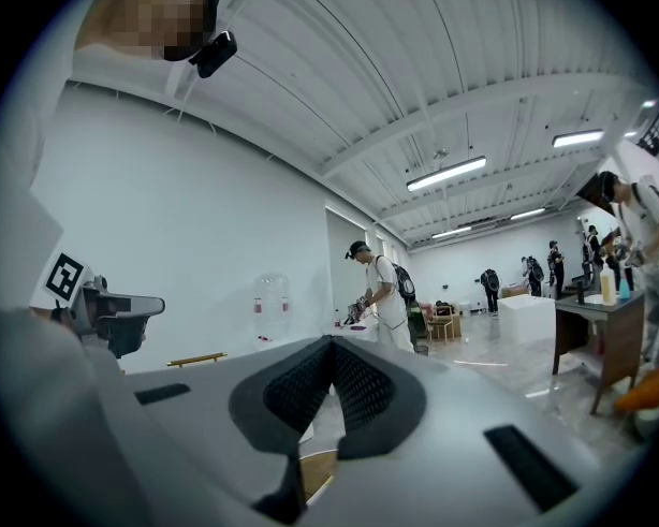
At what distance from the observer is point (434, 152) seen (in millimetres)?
1818

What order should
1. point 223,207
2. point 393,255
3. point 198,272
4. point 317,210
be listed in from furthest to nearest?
point 393,255 → point 317,210 → point 223,207 → point 198,272

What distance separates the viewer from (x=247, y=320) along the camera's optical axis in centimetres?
120.7

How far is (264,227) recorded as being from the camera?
1516mm

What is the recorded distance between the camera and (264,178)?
5.294 feet

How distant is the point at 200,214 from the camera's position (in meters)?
1.058

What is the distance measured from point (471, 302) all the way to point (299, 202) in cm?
570.7

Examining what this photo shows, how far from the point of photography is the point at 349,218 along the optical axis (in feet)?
10.255

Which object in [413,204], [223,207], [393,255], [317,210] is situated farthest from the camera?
[393,255]

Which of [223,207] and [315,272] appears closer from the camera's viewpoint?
[223,207]

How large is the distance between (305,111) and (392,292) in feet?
6.904

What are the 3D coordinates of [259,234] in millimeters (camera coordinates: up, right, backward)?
(273, -669, -1459)

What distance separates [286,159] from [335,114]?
0.782 m

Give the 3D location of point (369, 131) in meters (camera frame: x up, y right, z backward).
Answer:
(1.595, 0.481, -1.588)

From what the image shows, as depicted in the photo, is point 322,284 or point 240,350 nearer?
point 240,350

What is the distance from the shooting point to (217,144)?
1.201 meters

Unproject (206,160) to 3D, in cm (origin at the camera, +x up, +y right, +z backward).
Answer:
(92.8, -113.0, -111.6)

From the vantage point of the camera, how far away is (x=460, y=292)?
424.3 cm

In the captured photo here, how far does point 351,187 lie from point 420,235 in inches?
121.31

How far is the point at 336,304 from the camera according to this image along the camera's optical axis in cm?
235.0

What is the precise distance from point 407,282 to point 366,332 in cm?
69.2

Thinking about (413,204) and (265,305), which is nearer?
(265,305)

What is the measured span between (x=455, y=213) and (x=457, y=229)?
67.5 cm
